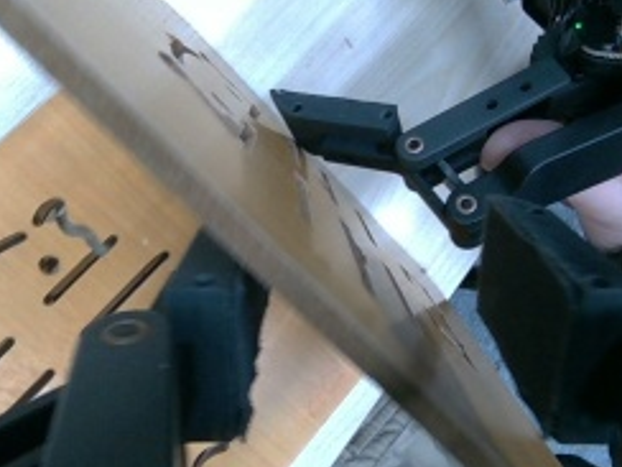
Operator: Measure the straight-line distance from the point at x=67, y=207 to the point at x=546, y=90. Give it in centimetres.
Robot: 14.2
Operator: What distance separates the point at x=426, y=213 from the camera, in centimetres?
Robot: 22.1
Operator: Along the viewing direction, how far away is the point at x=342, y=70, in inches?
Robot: 8.2
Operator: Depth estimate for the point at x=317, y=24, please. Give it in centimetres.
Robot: 20.4
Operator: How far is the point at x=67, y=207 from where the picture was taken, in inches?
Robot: 6.7
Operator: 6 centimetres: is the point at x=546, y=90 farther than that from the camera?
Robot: Yes.
